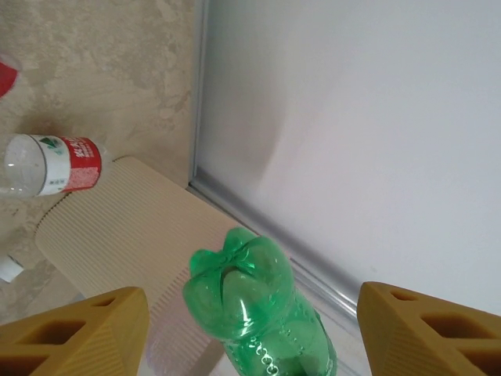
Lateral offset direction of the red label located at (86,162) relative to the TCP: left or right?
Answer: Left, that's it.
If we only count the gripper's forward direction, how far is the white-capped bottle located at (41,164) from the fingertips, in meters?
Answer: About 0.192 m, forward only.
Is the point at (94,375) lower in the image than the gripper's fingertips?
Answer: Yes.
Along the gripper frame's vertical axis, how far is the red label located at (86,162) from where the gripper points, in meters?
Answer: The gripper's vertical error to the red label located at (86,162), expressed in its own frame, is 0.050 m down.
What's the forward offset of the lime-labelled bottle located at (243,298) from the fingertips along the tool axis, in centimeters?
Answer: Looks like 4.3 cm.
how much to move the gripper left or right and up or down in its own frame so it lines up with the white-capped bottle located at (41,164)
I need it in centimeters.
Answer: Shift 19.5 cm to the left and 3.5 cm down.
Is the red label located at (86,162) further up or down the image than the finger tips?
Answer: In the image, the red label located at (86,162) appears further up.
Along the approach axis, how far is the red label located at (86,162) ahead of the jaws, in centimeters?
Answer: 23.6 cm from the fingertips.
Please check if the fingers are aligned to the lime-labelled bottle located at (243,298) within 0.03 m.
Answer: no
